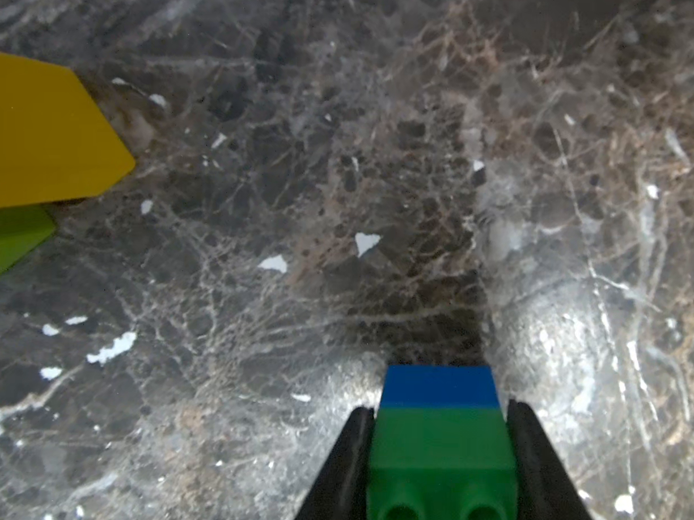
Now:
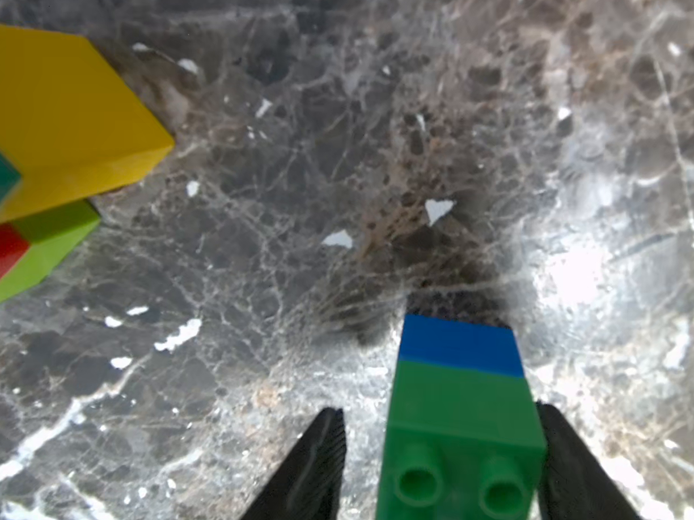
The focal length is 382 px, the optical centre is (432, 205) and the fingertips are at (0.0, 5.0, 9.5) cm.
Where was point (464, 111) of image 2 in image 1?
[392, 157]
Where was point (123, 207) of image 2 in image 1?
[79, 219]
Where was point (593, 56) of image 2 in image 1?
[502, 120]
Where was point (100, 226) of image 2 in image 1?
[54, 235]
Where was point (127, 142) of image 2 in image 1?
[91, 157]
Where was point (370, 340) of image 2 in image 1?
[296, 365]
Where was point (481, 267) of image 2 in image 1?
[403, 299]
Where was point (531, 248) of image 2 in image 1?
[449, 284]
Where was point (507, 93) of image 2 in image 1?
[429, 145]
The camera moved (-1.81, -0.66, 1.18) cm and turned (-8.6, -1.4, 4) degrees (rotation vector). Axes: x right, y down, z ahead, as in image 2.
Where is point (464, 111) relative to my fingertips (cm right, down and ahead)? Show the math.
Match in image 1: (392, 157)
Lens distortion: small
With the camera's turn undone = (392, 157) rotated by (8.6, 1.4, -4) degrees = (395, 100)
Shift in x = 395 - 464 = -69 px
Pixels from centre = 395 - 432 = -37 px
Depth = (focal length * move right - pixels from centre * move ahead) / shift = (382 * (-1.81) - (-37) * 1.18) / (-69) = (-691.42 - (-43.66)) / (-69) = -647.76 / (-69) = 9.4 cm
Right of the camera = (x - centre x) * depth / focal length = (464 - 432) * 9.4 / 382 = 0.8 cm
Down from the camera = (y - centre y) * depth / focal length = (111 - 205) * 9.4 / 382 = -2.3 cm
Offset = (right, down, depth) - fingertips = (0.8, -2.3, 9.4) - (0.0, 5.0, 9.5) = (0.8, -7.3, -0.1) cm
Between the fingers? no
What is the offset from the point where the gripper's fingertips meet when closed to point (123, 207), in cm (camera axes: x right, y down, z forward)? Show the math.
Match in image 1: (79, 219)
Lens distortion: small
With the camera's turn undone = (79, 219) rotated by (8.6, 1.4, -4) degrees = (95, 186)
Shift in x = 95 - 123 = -28 px
Pixels from centre = 95 - 432 = -337 px
Depth = (focal length * move right - pixels from centre * move ahead) / shift = (382 * (-1.81) - (-337) * 1.18) / (-28) = (-691.42 - (-397.66)) / (-28) = -293.76 / (-28) = 10.5 cm
Right of the camera = (x - centre x) * depth / focal length = (123 - 432) * 10.5 / 382 = -8.5 cm
Down from the camera = (y - centre y) * depth / focal length = (207 - 205) * 10.5 / 382 = 0.1 cm
Offset = (right, down, depth) - fingertips = (-8.5, 0.1, 10.5) - (0.0, 5.0, 9.5) = (-8.5, -4.9, 1.0) cm
Between the fingers? no
